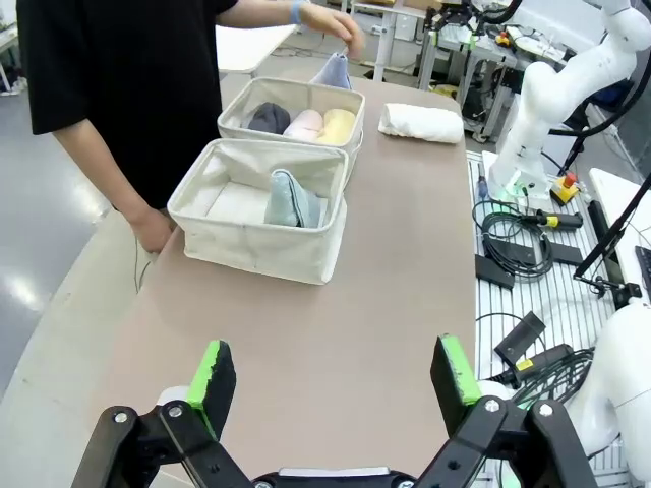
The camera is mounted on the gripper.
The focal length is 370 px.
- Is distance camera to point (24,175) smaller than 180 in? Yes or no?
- yes
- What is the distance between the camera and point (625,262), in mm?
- 815 mm
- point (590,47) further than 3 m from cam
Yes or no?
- no
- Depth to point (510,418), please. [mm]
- 96 mm
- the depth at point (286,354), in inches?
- 21.9 in
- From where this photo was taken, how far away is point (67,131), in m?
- 0.524 m
